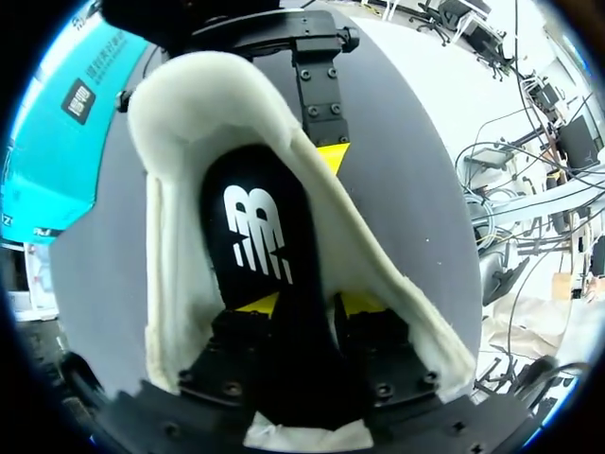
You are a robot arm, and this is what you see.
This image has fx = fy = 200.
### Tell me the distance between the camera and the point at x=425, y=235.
Roughly 148 mm.

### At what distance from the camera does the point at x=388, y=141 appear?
Roughly 159 mm from the viewpoint.

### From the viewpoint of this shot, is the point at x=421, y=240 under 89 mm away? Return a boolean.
False

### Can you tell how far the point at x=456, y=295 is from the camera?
Approximately 142 mm.

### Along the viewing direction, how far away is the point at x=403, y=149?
Roughly 159 mm.

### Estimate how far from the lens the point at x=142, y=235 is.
The point at x=142, y=235 sits about 135 mm away.

